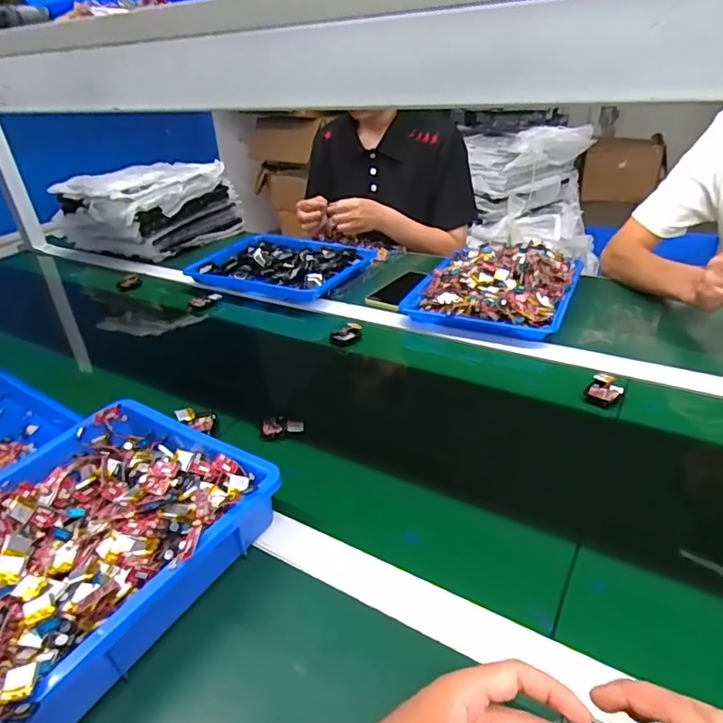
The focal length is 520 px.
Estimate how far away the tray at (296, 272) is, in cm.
101.0
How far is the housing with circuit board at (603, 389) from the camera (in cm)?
64.5
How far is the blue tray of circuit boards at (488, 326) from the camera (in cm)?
87.8
